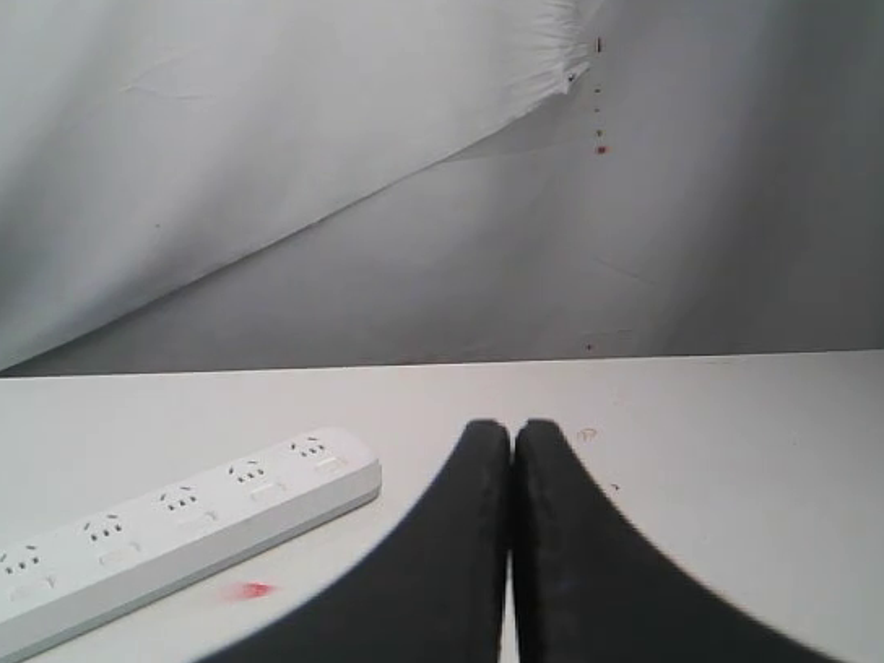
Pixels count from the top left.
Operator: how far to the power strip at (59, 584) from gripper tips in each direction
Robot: Left: 22.7 centimetres, then down: 21.1 centimetres, then forward: 24.1 centimetres.
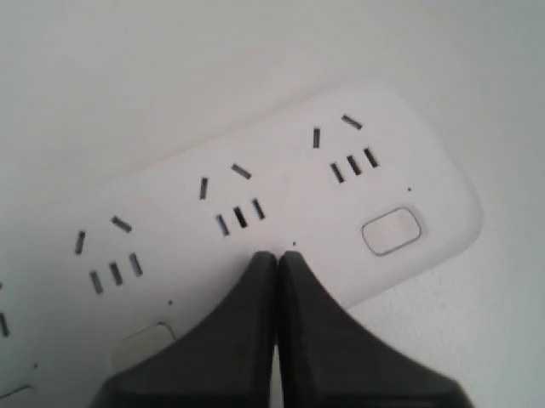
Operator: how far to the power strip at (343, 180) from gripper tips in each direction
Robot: Right: 2.4 centimetres, then up: 2.5 centimetres, then forward: 3.7 centimetres.
